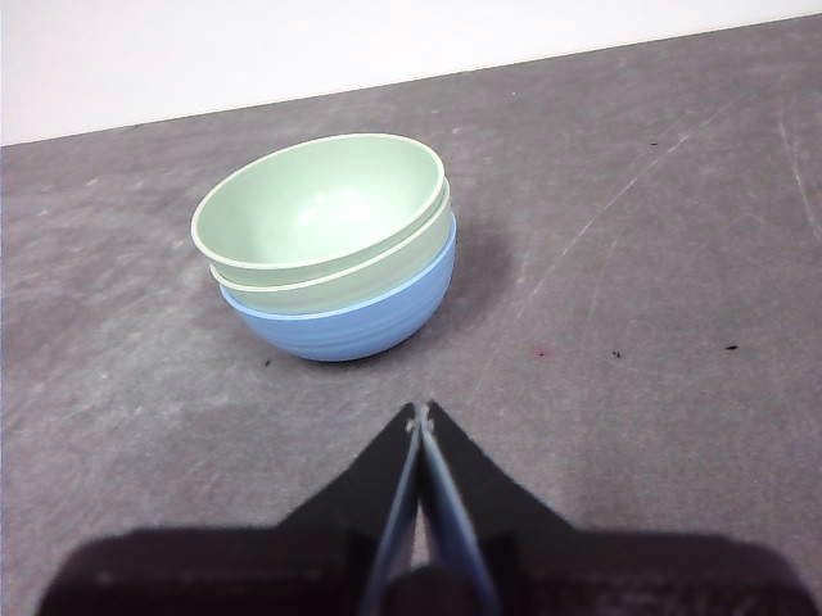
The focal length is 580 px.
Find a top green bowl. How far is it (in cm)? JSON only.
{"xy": [317, 205], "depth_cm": 37.9}
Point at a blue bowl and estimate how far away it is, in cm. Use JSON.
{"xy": [357, 330], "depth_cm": 28.6}
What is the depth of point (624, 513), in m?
0.23
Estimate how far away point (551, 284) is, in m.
0.35
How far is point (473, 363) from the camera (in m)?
0.31
